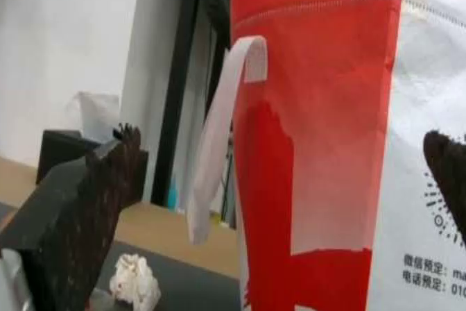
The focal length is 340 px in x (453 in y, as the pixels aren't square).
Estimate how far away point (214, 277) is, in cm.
54.4
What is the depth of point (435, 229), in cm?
17.2
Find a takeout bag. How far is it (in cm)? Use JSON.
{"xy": [372, 44], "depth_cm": 18.8}
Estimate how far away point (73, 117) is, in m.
0.88
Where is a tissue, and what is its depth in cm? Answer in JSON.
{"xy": [134, 284], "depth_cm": 41.4}
